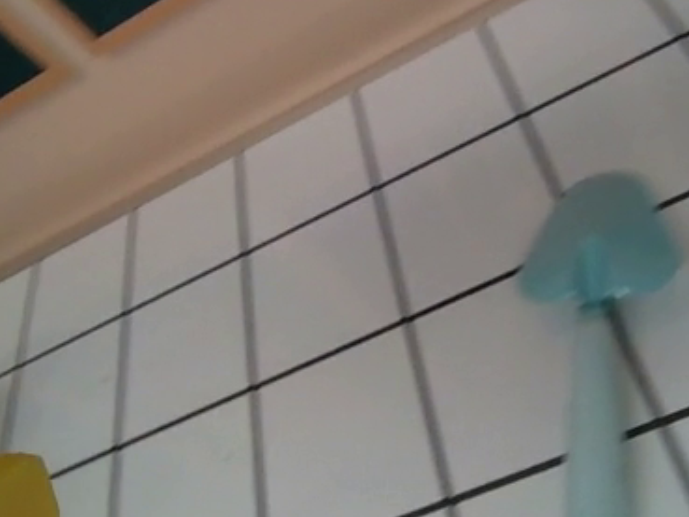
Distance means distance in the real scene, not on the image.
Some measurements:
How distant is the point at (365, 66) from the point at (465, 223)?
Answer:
About 0.177 metres
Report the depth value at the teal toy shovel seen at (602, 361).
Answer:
About 0.307 metres
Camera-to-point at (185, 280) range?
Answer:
About 0.510 metres
